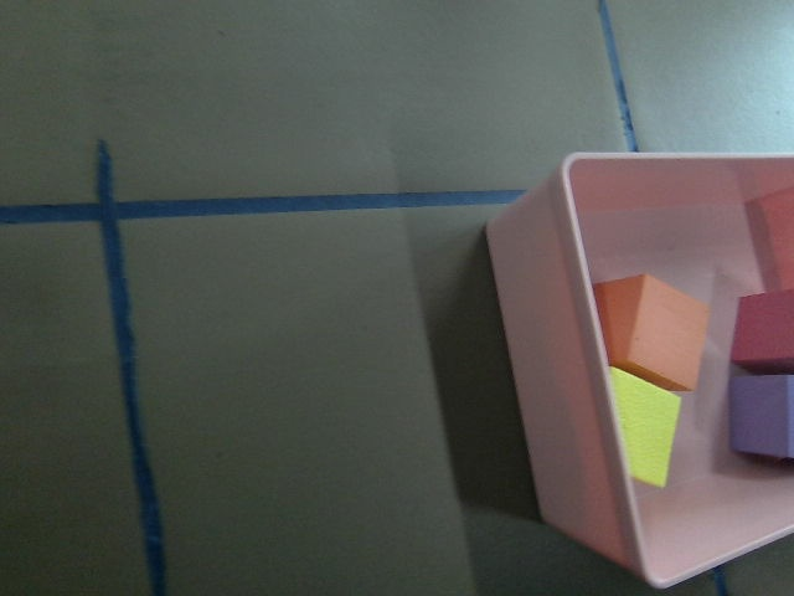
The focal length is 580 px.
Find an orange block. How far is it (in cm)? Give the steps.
Location: (654, 323)
Edge pixels: (638, 375), (656, 279)
Span in pixels = √((656 - 638)² + (375 - 279)²) = 98 px
Real span ≈ 6.6 cm
Depth = focal length · real span / span in pixels = 580 · 6.6 / 98 = 39.1 cm
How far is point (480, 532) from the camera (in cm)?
38.1
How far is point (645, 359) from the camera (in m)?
0.377
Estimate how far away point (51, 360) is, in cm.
30.3
